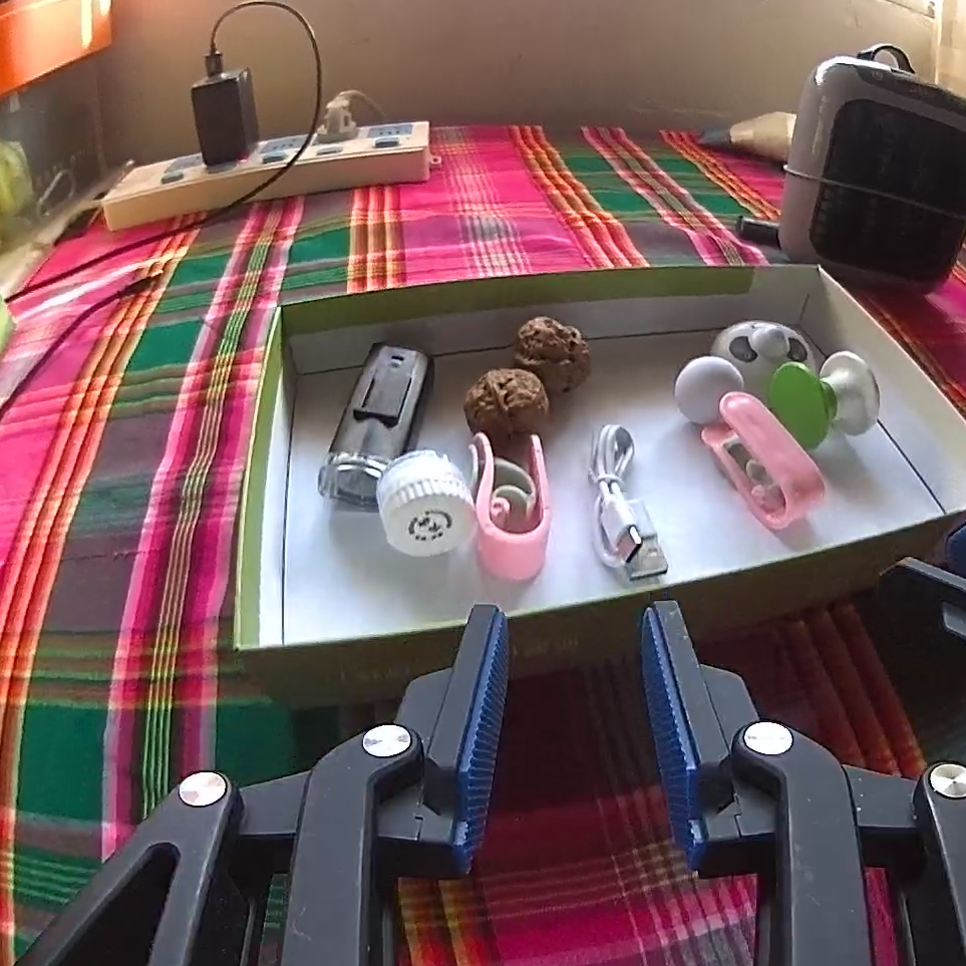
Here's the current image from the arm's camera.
<question>Seen from the camera, does the white bottle cap located at 423,499 have to move closer or farther to get over to the power strip located at 379,154?</question>
<answer>farther</answer>
<question>If the white bottle cap located at 423,499 were slid to the power strip located at 379,154, which way would it move in the image, down or up?</question>
<answer>up</answer>
<question>is the white bottle cap located at 423,499 less than 1 cm across
Answer yes or no.</question>
<answer>no</answer>
